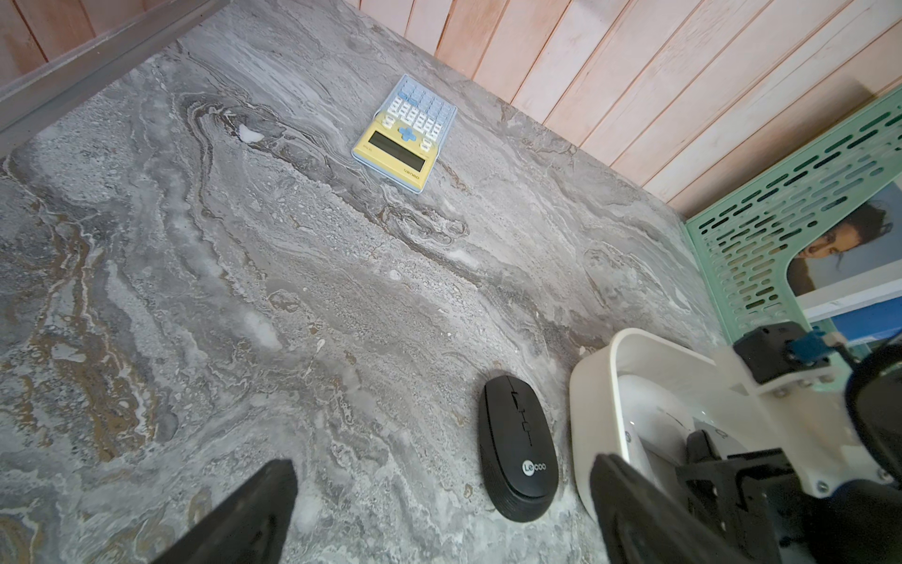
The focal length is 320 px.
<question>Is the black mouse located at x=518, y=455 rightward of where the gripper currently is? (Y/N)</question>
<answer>Y</answer>
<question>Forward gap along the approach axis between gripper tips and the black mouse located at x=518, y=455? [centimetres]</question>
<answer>9.0</answer>
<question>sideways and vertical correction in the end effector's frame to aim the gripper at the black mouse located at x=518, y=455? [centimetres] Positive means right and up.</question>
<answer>5.4, -11.5</answer>
